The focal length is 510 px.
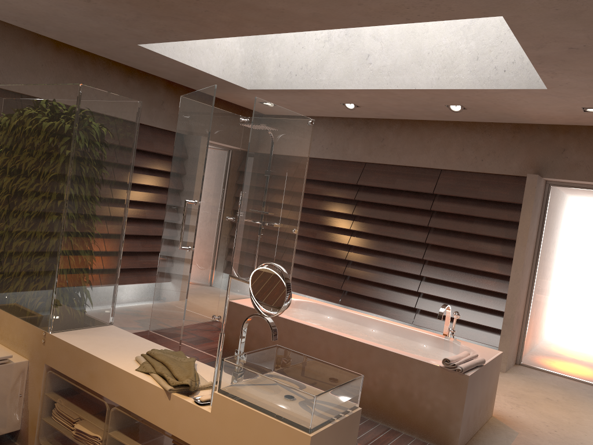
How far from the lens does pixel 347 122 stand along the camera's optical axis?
657 cm

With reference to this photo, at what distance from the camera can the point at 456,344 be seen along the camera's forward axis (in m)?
3.99

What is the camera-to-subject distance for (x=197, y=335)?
4.89m

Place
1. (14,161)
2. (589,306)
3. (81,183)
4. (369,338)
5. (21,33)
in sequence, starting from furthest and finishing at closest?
(589,306)
(21,33)
(369,338)
(14,161)
(81,183)

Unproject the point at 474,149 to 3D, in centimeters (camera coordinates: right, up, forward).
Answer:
(196, 81, 565)

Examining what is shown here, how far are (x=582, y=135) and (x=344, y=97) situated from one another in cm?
238

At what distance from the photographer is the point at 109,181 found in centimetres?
261

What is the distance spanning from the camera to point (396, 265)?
6.06 metres

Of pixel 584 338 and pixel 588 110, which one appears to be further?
pixel 584 338

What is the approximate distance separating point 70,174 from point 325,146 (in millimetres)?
4617

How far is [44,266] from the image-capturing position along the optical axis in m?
2.52

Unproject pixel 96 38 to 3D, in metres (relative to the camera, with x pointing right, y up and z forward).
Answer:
(-1.66, 1.53, 4.28)

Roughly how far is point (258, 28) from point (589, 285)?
4.18 metres

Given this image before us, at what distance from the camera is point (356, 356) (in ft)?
11.8

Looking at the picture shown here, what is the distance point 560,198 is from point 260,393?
4749 mm

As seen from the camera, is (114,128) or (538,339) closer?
(114,128)

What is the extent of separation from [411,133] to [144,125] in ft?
10.2

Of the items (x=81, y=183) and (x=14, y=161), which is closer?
(x=81, y=183)

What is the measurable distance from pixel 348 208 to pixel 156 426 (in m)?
4.66

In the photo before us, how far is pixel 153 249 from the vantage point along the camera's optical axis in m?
6.00

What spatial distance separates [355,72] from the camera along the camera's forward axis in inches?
187

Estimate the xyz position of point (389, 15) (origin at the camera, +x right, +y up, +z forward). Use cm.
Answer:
(52, 115, 285)

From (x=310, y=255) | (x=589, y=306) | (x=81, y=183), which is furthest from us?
(x=310, y=255)
